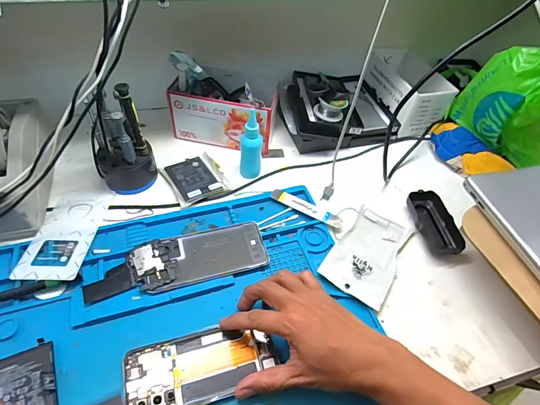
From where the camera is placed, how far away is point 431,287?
459 millimetres

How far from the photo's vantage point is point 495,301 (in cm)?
44.9

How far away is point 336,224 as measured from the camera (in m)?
0.501

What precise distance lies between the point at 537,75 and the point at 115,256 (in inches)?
26.56

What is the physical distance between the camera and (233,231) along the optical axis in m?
0.476

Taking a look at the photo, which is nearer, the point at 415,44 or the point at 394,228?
the point at 394,228

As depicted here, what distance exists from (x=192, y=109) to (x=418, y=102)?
0.398 meters

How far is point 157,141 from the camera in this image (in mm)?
615

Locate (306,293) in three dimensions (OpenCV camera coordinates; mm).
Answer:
(41, 102, 379)

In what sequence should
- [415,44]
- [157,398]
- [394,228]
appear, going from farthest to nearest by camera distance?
[415,44] → [394,228] → [157,398]

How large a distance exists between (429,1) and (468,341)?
602 mm

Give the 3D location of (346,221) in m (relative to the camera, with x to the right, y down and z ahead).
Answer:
(0.116, 0.028, 0.516)

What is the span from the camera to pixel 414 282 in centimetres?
45.9

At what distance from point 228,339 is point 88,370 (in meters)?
0.146

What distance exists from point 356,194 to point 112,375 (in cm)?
41.4

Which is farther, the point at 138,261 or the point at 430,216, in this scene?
the point at 430,216

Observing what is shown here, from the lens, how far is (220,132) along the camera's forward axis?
58.7 cm

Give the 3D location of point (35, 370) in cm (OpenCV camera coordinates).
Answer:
(-24.0, 17.2, 34.6)

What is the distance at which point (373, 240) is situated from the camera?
19.47 inches

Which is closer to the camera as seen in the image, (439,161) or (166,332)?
(166,332)

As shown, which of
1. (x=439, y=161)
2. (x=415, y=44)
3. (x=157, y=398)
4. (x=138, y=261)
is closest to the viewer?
(x=157, y=398)

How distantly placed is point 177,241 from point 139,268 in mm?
59

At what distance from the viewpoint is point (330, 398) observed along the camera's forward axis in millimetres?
355
